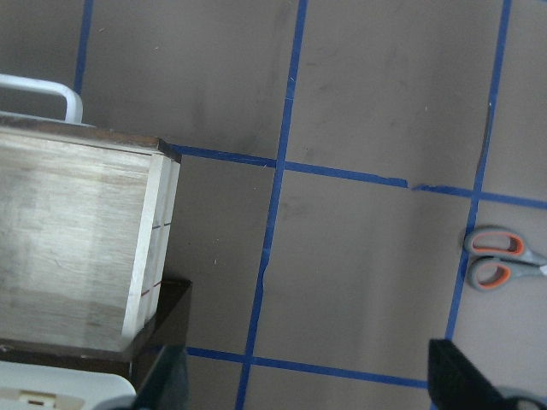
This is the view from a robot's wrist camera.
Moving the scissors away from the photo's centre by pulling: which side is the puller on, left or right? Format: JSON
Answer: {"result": "right"}
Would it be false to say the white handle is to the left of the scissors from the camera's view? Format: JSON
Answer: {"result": "no"}
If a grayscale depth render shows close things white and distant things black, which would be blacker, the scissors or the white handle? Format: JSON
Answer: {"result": "the scissors"}
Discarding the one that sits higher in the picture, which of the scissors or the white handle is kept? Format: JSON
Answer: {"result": "the scissors"}
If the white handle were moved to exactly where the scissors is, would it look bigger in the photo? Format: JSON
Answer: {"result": "no"}
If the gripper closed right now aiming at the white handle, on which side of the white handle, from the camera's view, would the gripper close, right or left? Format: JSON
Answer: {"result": "right"}
